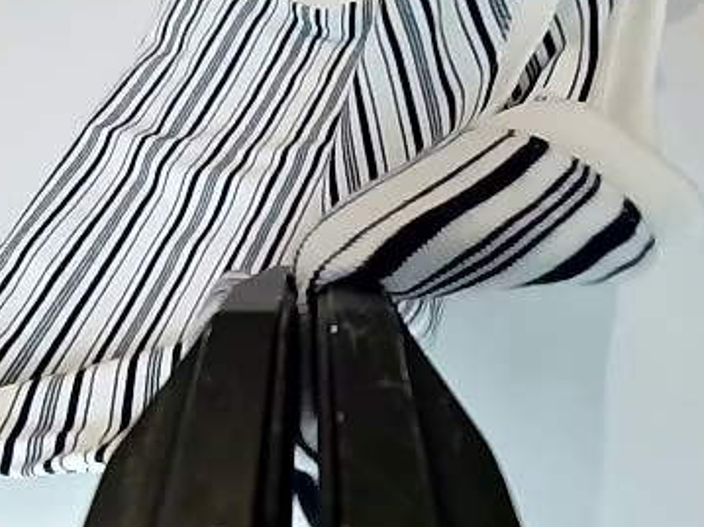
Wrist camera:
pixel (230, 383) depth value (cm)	6
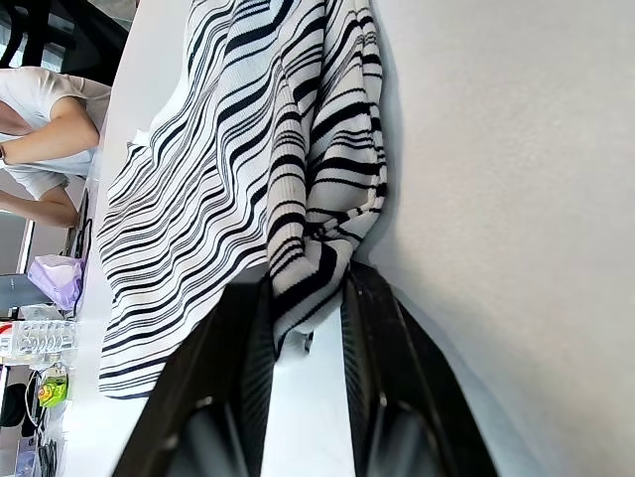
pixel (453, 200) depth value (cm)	8
